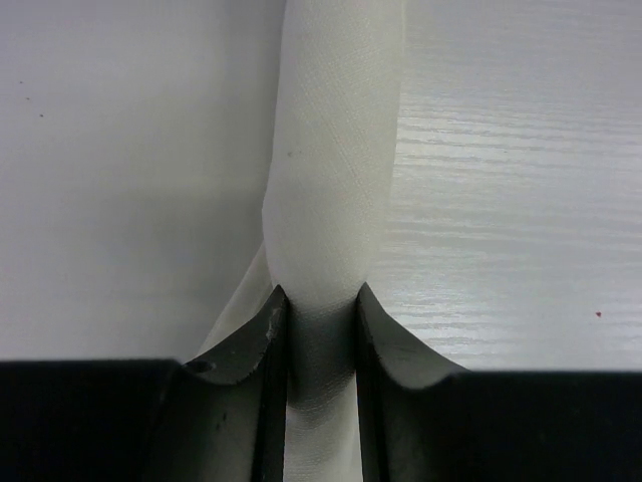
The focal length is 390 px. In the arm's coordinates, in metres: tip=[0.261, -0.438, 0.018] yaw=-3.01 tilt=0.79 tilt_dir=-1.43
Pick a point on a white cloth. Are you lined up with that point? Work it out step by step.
White cloth: pixel (342, 47)
Going straight down, the gripper lands at: (322, 291)
Error right in the image ≈ 0.007 m
Error up in the image ≈ 0.082 m
Image right, in the arm's axes = (cos(yaw), sin(yaw)) = (cos(-3.01), sin(-3.01)) = (-0.991, -0.131)
Image up, in the arm's axes = (-sin(yaw), cos(yaw)) = (0.131, -0.991)
Move = error right · image right + error up · image up = 0.007 · (-0.991, -0.131) + 0.082 · (0.131, -0.991) = (0.004, -0.082) m
Goal = tip + move = (0.261, -0.438) + (0.004, -0.082) = (0.265, -0.520) m
Length of the move = √(0.004² + (-0.082)²) = 0.082 m
Lined up (within 0.02 m)? 0.082 ≥ 0.02, so no
